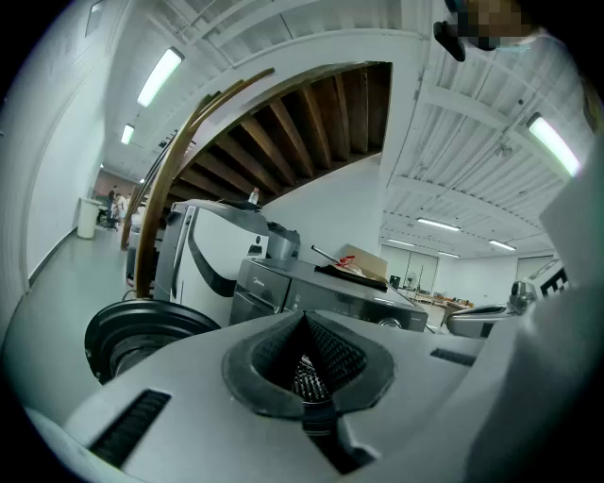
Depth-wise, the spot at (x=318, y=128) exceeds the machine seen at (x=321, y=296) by 2.7 ft.
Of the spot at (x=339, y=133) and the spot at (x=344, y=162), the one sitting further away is the spot at (x=344, y=162).
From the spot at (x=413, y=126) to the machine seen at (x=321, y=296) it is 6.1 ft.
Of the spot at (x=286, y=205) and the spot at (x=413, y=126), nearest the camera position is the spot at (x=413, y=126).
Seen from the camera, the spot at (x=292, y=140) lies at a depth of 4.0 ft.
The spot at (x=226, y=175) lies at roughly 4.5 ft from the camera.
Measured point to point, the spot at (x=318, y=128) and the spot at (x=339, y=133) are 0.9 ft apart.
